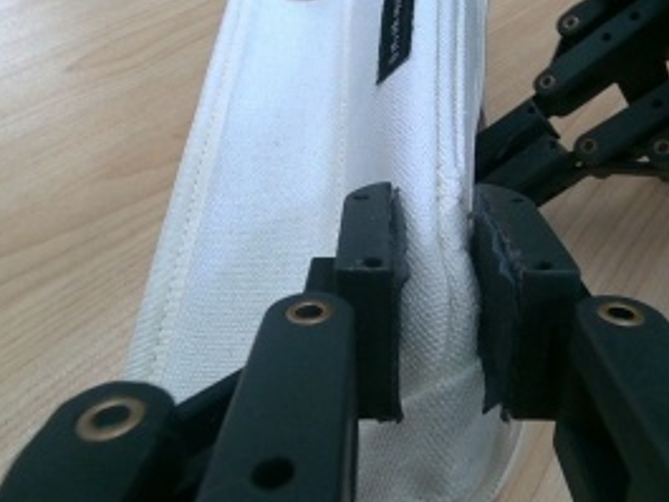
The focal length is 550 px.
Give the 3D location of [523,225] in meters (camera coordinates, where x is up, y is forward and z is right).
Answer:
(0.004, 0.093, 0.033)

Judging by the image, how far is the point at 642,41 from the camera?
17.1 cm

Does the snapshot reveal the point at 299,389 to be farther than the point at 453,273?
No

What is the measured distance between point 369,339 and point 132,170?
15.3 cm

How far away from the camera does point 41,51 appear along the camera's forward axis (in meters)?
0.236

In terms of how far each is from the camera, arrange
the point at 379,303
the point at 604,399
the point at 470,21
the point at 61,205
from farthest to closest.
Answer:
1. the point at 61,205
2. the point at 470,21
3. the point at 379,303
4. the point at 604,399

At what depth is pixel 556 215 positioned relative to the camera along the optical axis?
8.68 inches

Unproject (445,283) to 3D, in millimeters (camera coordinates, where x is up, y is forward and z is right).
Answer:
(-6, 101, 21)

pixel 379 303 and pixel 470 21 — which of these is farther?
pixel 470 21

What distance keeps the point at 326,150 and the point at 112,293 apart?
8.8 centimetres

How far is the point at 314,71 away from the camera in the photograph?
22.8cm

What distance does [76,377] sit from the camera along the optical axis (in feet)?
0.555

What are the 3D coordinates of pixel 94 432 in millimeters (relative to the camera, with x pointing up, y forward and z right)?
(-19, 62, -25)

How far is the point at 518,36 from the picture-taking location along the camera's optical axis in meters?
0.284

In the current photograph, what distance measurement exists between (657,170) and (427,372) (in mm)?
111

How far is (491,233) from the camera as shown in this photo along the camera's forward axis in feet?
0.314

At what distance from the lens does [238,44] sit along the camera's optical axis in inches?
9.34

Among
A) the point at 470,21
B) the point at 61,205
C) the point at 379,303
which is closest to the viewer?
the point at 379,303

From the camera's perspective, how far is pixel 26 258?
7.37 inches

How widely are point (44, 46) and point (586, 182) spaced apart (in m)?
0.237

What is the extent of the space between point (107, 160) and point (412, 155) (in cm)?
13.2

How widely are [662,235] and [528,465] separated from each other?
0.123m

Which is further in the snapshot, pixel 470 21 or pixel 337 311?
pixel 470 21
